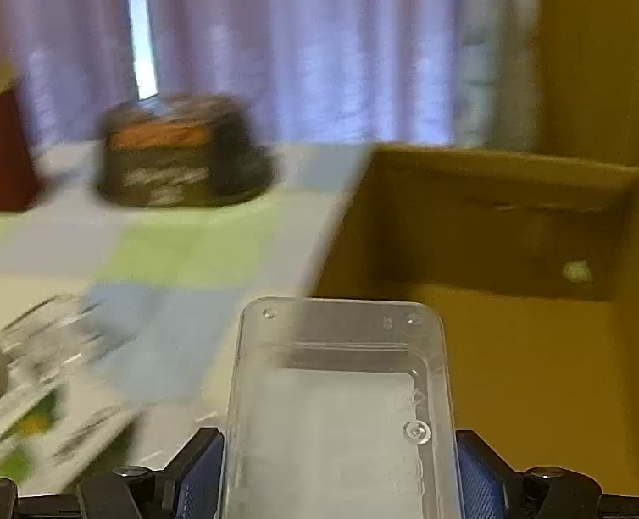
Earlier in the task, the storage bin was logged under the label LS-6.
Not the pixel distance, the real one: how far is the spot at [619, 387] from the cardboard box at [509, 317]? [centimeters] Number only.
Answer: 10.7
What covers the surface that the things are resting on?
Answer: A pastel checked tablecloth
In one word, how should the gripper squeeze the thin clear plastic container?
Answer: Gently
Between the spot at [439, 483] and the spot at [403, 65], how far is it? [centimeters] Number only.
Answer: 149.0
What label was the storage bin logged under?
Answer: The storage bin was logged under the label LS-6.
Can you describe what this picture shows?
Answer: A gripper holds a clear plastic container near an open cardboard box on a table with a checked cloth, with a dark package and curtains in the background.
